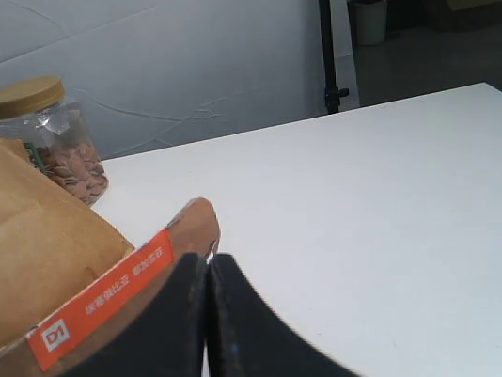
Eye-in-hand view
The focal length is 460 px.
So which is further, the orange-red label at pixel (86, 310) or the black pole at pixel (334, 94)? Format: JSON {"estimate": "black pole"}
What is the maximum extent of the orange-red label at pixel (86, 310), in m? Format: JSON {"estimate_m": 0.070}
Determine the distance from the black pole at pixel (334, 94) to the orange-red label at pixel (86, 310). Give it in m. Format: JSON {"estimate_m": 0.818}
